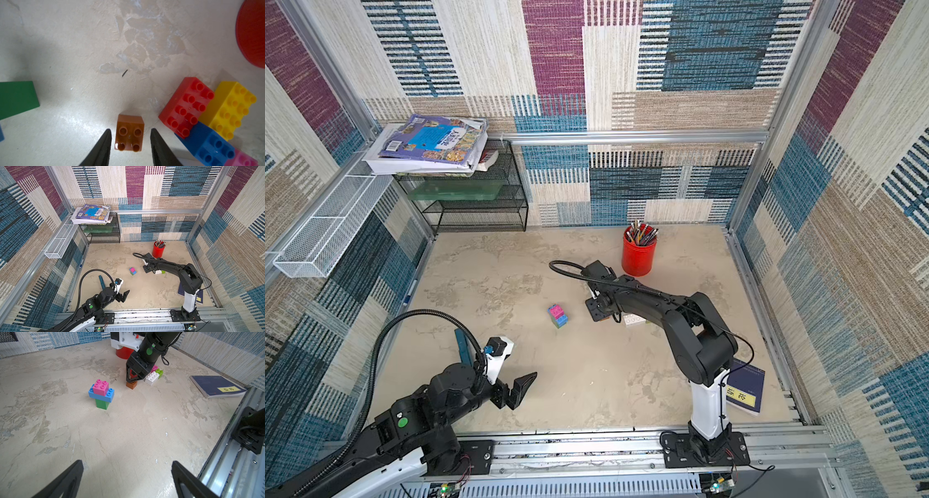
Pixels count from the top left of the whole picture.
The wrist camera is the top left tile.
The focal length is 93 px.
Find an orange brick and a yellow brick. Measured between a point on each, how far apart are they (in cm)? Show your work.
Orange brick: pixel (129, 133), depth ≈ 10.3 cm
Yellow brick: pixel (232, 109), depth ≈ 11.3 cm
Offset across the image ≈ 12.8 cm
Depth offset = 11.3 - 10.3 = 1.0 cm
Straight-line distance = √(offset across the image² + depth offset²) = √(12.8² + 1.0²) = 12.8 cm
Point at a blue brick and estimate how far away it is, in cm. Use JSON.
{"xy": [207, 142], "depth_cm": 9.3}
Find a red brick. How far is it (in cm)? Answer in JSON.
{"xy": [186, 106], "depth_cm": 11.1}
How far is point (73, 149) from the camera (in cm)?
12.3
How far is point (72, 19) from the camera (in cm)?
11.6
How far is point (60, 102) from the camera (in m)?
0.119
